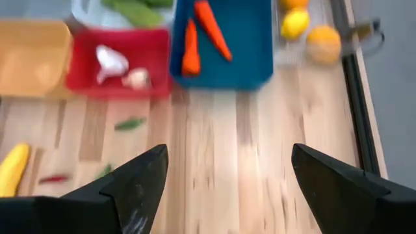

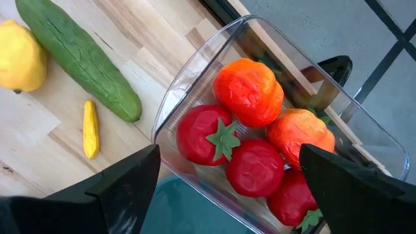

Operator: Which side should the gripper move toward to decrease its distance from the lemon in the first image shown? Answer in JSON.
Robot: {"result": "right"}
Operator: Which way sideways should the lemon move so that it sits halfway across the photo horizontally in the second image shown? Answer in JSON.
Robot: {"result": "right"}
